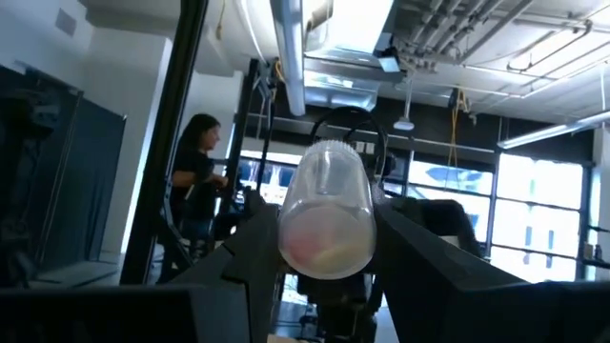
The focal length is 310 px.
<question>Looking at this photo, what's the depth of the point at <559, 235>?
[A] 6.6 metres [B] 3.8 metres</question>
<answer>[B] 3.8 metres</answer>
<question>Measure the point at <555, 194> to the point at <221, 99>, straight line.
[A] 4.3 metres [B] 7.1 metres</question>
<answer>[A] 4.3 metres</answer>
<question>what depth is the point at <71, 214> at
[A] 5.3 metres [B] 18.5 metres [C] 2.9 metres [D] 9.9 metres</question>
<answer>[C] 2.9 metres</answer>
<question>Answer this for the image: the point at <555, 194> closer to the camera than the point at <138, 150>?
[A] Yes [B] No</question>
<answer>[B] No</answer>
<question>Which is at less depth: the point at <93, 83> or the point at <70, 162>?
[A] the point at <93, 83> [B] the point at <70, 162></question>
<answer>[B] the point at <70, 162></answer>
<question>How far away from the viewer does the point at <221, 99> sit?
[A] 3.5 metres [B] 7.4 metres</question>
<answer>[A] 3.5 metres</answer>
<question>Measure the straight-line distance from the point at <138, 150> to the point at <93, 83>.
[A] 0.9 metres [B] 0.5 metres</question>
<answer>[A] 0.9 metres</answer>
